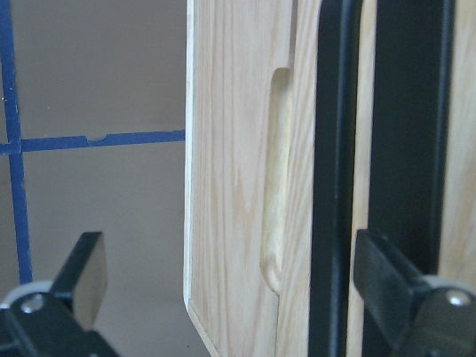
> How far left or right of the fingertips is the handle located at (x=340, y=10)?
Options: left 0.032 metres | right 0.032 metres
right 0.032 metres
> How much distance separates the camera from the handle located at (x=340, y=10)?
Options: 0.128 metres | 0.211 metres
0.128 metres
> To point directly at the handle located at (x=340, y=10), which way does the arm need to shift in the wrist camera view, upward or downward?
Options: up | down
up
